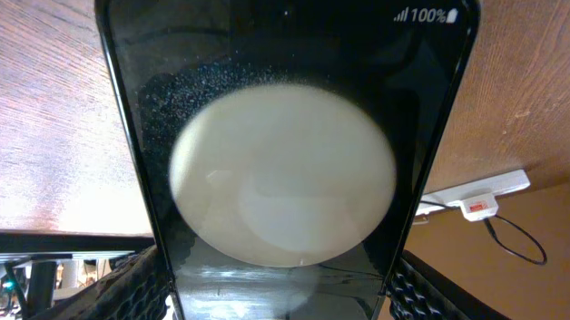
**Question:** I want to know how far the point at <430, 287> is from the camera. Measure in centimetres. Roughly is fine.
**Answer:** 7

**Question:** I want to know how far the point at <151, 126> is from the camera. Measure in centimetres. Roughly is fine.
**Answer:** 7

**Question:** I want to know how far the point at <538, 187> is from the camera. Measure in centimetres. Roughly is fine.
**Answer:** 71

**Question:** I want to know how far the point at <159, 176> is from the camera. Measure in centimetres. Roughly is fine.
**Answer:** 7

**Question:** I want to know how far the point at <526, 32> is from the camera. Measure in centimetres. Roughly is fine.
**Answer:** 15

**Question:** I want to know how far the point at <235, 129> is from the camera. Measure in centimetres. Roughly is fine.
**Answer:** 7

